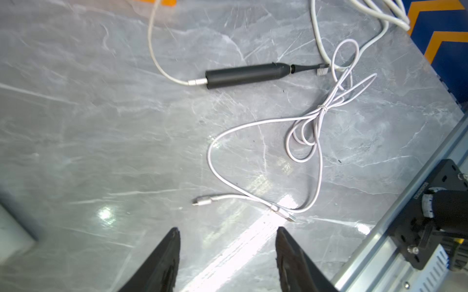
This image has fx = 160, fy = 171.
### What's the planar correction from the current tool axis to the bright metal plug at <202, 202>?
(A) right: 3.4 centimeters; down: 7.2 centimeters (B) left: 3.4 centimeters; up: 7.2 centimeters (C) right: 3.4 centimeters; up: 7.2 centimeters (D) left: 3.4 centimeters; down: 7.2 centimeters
D

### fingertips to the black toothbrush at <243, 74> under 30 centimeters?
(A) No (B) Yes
B

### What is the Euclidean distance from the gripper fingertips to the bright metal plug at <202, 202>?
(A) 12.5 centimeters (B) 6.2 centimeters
A

